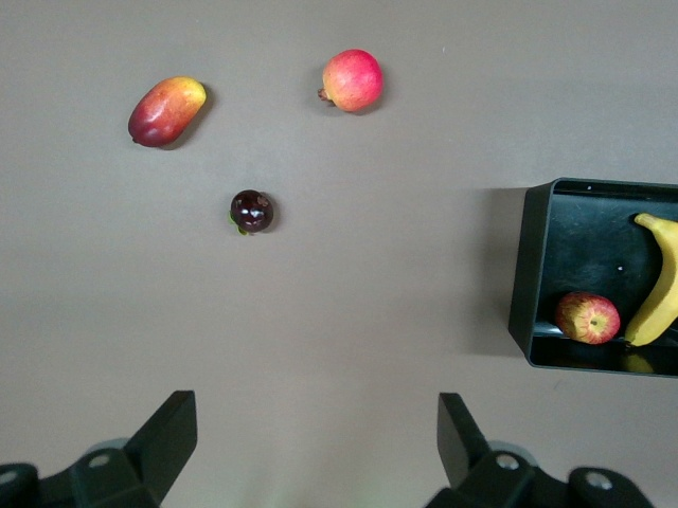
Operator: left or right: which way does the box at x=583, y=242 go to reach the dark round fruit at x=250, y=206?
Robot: left
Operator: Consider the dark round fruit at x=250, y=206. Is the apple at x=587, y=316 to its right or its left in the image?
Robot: right
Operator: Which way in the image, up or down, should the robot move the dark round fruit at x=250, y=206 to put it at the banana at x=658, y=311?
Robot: down
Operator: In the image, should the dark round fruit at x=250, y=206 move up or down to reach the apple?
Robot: down
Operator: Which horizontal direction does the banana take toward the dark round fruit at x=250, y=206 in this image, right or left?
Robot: left
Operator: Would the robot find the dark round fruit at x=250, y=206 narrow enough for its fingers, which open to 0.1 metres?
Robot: Yes
